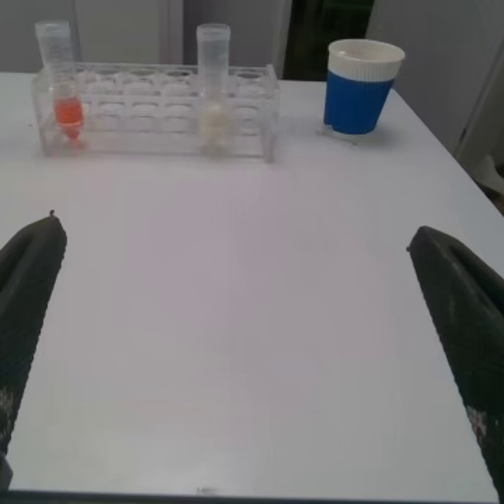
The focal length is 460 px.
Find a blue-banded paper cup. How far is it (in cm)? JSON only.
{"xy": [363, 60], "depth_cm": 44.4}
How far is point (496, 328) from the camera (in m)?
0.09
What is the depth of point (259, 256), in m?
0.35
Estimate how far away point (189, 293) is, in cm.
31.7
